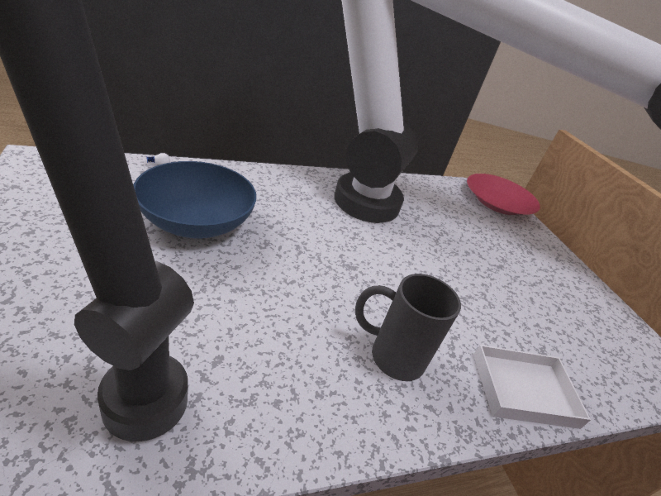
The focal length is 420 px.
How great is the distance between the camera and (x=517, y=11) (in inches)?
21.22

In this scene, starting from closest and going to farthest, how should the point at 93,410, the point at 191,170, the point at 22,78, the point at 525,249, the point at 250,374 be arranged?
the point at 22,78
the point at 93,410
the point at 250,374
the point at 191,170
the point at 525,249

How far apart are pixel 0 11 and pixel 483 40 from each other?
1015 millimetres

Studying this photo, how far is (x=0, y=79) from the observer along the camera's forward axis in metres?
2.19

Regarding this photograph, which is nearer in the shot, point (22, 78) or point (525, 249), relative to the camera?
point (22, 78)

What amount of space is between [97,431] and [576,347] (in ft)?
1.93

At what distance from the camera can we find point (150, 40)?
2.671 feet

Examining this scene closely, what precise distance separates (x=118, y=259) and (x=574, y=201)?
930mm

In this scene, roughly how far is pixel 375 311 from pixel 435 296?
0.10m

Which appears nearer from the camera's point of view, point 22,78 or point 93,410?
point 22,78

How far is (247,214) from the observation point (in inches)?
22.87

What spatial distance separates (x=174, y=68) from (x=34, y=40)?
734 millimetres

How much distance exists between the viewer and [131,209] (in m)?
0.26

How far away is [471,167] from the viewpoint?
265.1cm

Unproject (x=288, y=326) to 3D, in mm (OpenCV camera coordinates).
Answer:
(-50, 94, 505)

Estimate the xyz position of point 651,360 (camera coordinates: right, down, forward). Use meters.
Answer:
(0.459, 0.160, 0.602)

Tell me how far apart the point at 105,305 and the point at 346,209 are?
0.48m

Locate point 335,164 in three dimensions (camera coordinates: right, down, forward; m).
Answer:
(0.014, -0.219, 1.099)

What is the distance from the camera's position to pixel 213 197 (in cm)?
66.1

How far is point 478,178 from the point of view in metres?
0.92

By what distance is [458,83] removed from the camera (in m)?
1.04

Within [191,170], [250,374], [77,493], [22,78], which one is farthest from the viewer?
[191,170]
